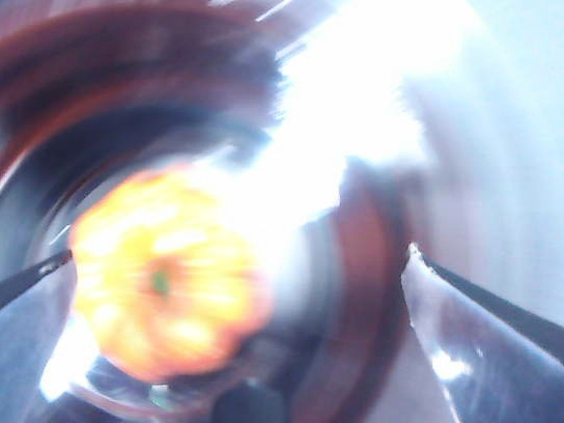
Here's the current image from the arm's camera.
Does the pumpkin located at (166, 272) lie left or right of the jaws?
left
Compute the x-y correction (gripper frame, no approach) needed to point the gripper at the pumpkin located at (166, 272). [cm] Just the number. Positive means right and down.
[-2.7, 2.2]
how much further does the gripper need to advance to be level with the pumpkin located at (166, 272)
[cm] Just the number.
2.9
